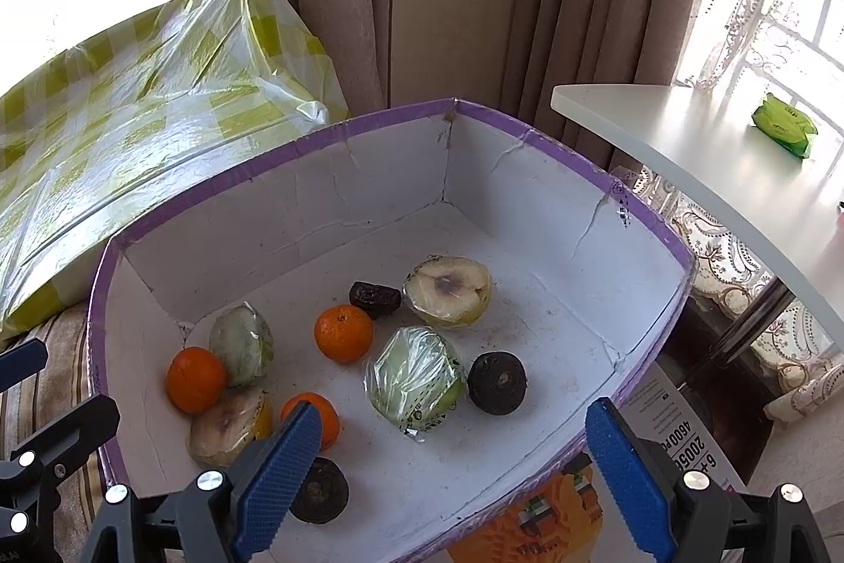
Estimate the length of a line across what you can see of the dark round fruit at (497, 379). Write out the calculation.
Real span ≈ 4.1 cm
Edges: (497, 351), (497, 414)
Apparent span = 414 − 351 = 63 px
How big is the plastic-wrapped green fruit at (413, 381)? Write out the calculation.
Real span ≈ 5.9 cm
Edges: (383, 415), (448, 343)
Apparent span = √((448 − 383)² + (415 − 343)²) = 97 px
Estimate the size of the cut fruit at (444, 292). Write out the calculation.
Real span ≈ 6.3 cm
Edges: (404, 292), (491, 292)
Apparent span = 491 − 404 = 87 px
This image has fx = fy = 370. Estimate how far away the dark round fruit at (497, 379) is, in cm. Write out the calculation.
Distance = focal length × real span ÷ apparent span = 370 × 4.1 ÷ 63 = 24.1 cm
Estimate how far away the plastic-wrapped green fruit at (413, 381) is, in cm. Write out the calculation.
Distance = focal length × real span ÷ apparent span = 370 × 5.9 ÷ 97 = 22.5 cm
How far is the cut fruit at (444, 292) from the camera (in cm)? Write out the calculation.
Distance = focal length × real span ÷ apparent span = 370 × 6.3 ÷ 87 = 26.8 cm
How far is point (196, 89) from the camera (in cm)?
32.8
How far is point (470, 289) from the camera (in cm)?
26.3
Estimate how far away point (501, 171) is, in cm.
30.1
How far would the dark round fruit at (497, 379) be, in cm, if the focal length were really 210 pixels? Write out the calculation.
Distance = focal length × real span ÷ apparent span = 210 × 4.1 ÷ 63 = 13.7 cm
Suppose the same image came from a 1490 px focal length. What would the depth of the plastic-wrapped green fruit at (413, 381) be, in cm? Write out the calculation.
Distance = focal length × real span ÷ apparent span = 1490 × 5.9 ÷ 97 = 90.6 cm
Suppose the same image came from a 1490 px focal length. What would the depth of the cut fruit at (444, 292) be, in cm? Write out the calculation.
Distance = focal length × real span ÷ apparent span = 1490 × 6.3 ÷ 87 = 107.9 cm
